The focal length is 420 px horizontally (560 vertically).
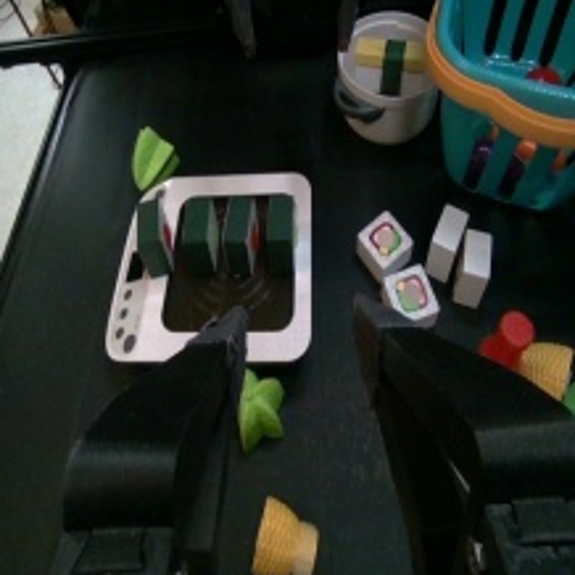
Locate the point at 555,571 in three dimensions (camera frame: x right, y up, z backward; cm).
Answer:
(4.2, -3.3, -6.6)

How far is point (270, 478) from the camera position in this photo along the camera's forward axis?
1.052ft

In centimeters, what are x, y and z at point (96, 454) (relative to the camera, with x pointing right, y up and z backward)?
(-3.4, -2.2, -7.3)

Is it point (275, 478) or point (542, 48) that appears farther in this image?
point (542, 48)

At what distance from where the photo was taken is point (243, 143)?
47.7cm

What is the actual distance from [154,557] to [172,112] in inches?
19.69

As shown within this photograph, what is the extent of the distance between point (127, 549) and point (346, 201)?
1.266ft

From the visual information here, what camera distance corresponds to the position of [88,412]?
0.353m

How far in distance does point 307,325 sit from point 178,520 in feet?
0.876

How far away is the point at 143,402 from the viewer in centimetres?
8.7

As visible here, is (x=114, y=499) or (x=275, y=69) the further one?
(x=275, y=69)

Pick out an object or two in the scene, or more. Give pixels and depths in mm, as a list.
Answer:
- white tray (133, 291): 369 mm
- teal basket (536, 67): 488 mm
- loose green toy (262, 404): 315 mm

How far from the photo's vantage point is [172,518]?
7.1cm

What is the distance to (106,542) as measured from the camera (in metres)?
0.070

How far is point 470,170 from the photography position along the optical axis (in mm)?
393

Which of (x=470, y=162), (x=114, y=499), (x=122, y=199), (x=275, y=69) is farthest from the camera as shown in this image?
(x=275, y=69)

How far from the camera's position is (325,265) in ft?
1.312

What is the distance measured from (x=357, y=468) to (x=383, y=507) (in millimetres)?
28
